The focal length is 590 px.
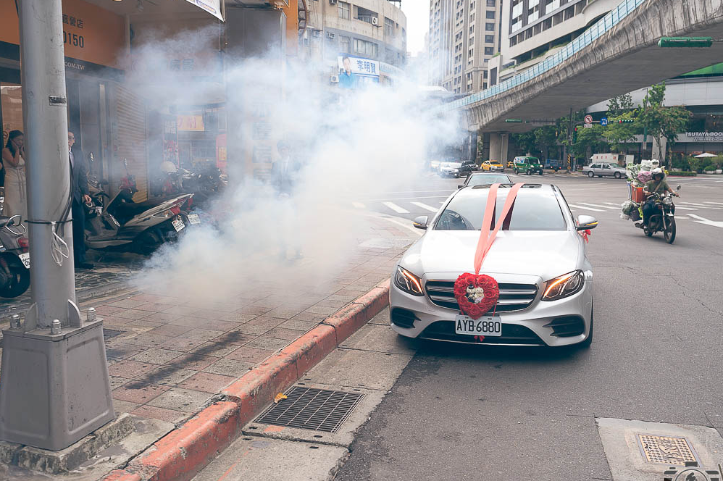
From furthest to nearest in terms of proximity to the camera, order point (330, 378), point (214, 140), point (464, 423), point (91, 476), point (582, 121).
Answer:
point (582, 121) > point (214, 140) > point (330, 378) > point (464, 423) > point (91, 476)

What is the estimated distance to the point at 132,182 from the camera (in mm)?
10758

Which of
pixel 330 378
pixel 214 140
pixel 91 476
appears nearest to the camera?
pixel 91 476

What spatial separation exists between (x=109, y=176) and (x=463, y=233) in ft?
26.5

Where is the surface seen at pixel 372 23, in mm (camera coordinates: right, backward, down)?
(1022, -55973, -20565)

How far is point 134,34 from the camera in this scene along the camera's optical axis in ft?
35.7

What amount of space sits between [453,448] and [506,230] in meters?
2.86

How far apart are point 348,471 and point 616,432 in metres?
1.60

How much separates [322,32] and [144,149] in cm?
3849

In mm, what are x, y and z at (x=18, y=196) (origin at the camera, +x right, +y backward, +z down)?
(-4204, -7471, -540)

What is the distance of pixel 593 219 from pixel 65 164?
504cm

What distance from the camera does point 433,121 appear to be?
21425mm

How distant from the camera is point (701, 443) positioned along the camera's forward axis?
130 inches

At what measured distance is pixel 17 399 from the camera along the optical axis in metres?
2.97

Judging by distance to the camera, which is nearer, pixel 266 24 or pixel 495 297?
pixel 495 297

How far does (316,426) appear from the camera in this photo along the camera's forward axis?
3.67 meters

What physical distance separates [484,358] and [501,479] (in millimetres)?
1892

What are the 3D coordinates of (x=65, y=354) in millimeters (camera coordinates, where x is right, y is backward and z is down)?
(-1416, -2918, 546)

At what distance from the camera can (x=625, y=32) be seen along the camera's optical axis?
26.0 metres

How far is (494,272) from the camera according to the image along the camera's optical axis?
15.4ft

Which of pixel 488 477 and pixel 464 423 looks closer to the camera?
pixel 488 477

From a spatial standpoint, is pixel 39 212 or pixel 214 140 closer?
pixel 39 212

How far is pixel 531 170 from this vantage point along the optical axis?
48.8 metres
